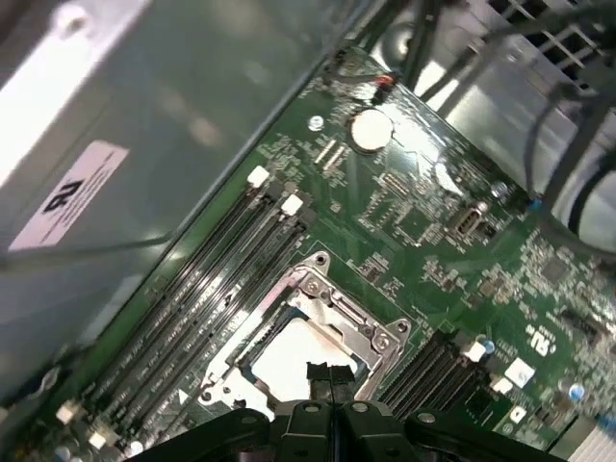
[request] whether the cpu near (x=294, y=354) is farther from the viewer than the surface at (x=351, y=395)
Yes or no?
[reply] yes
